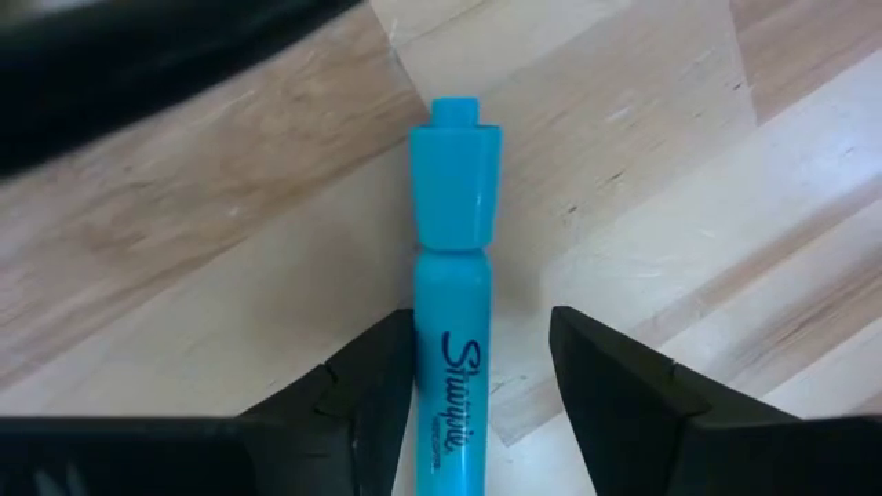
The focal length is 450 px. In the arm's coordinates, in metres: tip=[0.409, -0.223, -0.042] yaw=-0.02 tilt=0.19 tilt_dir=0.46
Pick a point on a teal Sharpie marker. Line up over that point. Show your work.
Teal Sharpie marker: pixel (454, 277)
Where the gripper would land: (485, 330)
Offset right in the image ≈ -0.010 m
Offset up in the image ≈ 0.019 m
Image right, in the arm's axes = (cos(yaw), sin(yaw)) = (cos(-0.02), sin(-0.02)) = (1.000, -0.020)
Image up, in the arm's axes = (-sin(yaw), cos(yaw)) = (0.020, 1.000)
Move = offset right · image right + offset up · image up = -0.010 · (1.000, -0.020) + 0.019 · (0.020, 1.000) = (-0.010, 0.019) m
New position = tip + move = (0.409, -0.223) + (-0.010, 0.019) = (0.399, -0.204) m
Length of the move = √((-0.010)² + 0.019²) = 0.021 m
Lined up before the move (within 0.02 m)? 0.021 ≥ 0.02, so no
